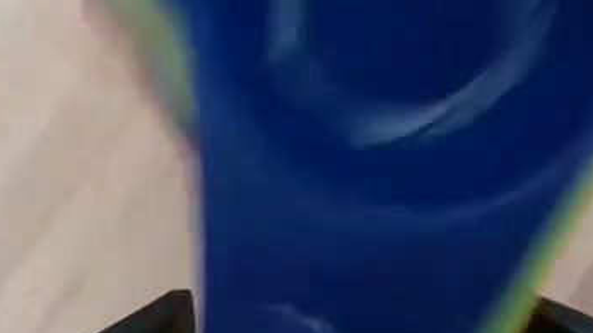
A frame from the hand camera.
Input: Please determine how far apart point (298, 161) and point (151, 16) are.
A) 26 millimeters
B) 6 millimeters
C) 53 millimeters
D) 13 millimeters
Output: C)
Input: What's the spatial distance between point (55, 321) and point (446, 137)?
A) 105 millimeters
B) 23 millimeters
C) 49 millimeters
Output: A)
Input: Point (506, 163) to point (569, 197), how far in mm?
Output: 18 millimeters
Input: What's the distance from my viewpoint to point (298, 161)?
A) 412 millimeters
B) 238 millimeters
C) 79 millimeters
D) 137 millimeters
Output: D)
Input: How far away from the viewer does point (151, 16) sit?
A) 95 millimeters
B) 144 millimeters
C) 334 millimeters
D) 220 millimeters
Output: B)
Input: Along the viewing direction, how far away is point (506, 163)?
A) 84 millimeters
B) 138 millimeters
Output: B)
